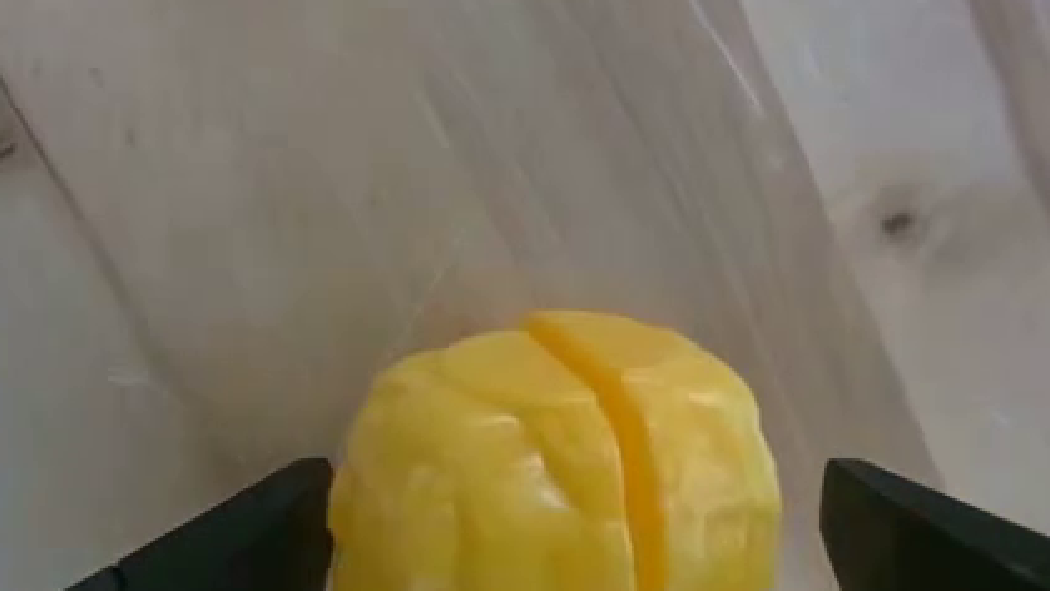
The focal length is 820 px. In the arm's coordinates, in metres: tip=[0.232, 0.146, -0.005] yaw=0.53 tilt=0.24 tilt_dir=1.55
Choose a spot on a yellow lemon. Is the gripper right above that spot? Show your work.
Yellow lemon: at (555, 564)
Going straight down, the gripper lands at: (604, 494)
Gap right in the picture ≈ -0.011 m
Gap up in the picture ≈ 0.002 m
Picture right, in the arm's axes = (cos(yaw), sin(yaw)) = (cos(0.53), sin(0.53)) = (0.863, 0.506)
Picture up, in the arm's axes = (-sin(yaw), cos(yaw)) = (-0.506, 0.863)
Move = gap right × picture right + gap up × picture up = -0.011 × (0.863, 0.506) + 0.002 × (-0.506, 0.863) = (-0.011, -0.004) m
New position = tip + move = (0.232, 0.146) + (-0.011, -0.004) = (0.221, 0.142) m
Distance to move = √((-0.011)² + (-0.004)²) = 0.012 m
Lined up (within 0.02 m)? 0.012 < 0.02, so yes
